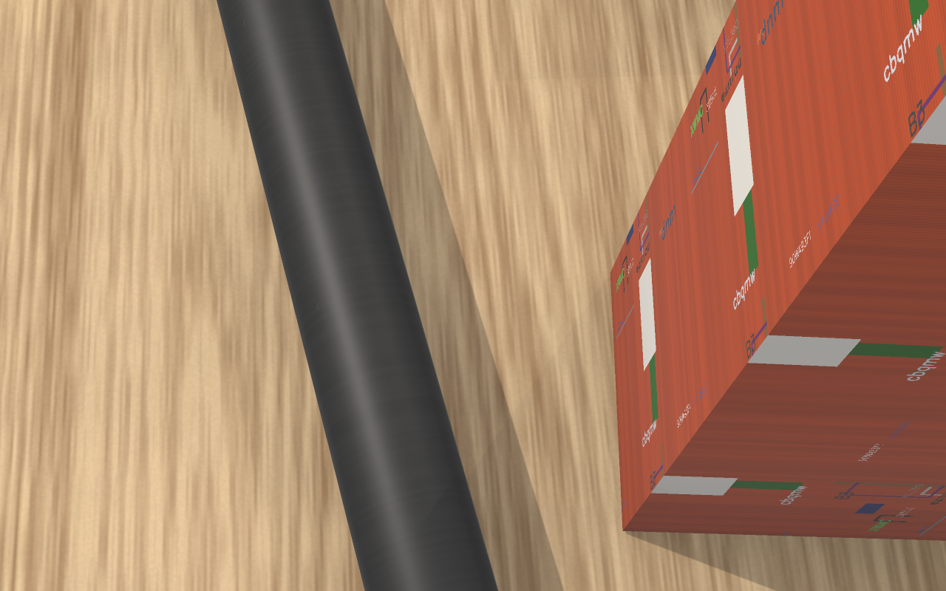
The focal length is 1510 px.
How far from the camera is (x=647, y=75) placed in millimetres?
363

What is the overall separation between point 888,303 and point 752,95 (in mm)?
42

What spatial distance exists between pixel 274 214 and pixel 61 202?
0.050 metres

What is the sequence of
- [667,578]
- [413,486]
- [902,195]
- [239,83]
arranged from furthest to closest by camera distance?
[239,83] → [667,578] → [413,486] → [902,195]

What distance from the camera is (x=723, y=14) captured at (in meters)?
0.373

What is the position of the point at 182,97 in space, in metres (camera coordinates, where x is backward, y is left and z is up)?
(-0.345, 0.066, 0.045)

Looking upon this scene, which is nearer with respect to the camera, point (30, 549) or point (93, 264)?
point (30, 549)

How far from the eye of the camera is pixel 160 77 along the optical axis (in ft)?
1.136

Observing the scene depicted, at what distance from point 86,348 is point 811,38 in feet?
0.571

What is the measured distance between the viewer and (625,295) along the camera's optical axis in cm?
32.0

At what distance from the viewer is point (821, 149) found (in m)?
0.201

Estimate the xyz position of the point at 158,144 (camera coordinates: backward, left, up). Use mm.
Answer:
(-339, 71, 34)

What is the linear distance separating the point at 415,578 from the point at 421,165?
0.345 feet

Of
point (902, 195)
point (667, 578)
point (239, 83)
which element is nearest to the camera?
point (902, 195)

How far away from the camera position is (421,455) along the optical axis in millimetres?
289

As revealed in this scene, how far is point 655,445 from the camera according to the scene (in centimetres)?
28.7

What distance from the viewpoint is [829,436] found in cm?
26.0

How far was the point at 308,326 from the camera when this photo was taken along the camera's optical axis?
0.998 ft

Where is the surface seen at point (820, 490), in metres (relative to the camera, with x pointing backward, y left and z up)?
(-0.288, -0.067, -0.037)

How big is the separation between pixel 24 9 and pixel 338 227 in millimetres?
102

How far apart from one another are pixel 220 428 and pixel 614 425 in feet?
0.274

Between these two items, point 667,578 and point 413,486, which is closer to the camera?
point 413,486
